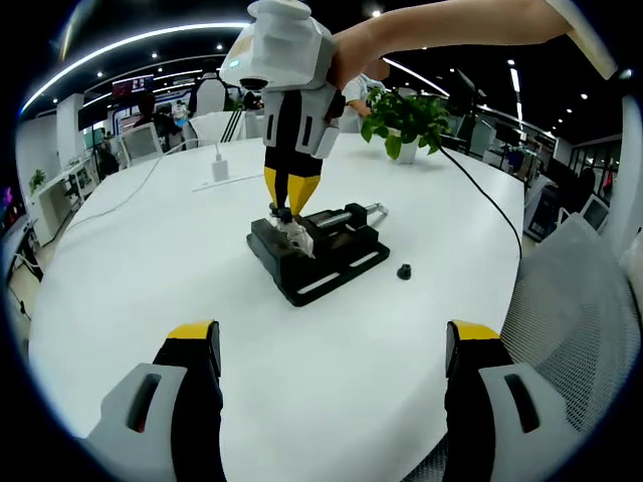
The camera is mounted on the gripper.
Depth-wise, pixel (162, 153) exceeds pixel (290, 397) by 1304mm.
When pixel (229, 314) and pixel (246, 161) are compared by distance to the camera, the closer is pixel (229, 314).
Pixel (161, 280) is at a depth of 199mm.
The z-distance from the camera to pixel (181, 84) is 3456mm.
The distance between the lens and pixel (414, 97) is 628mm.
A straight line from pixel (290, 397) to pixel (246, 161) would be 661mm long.
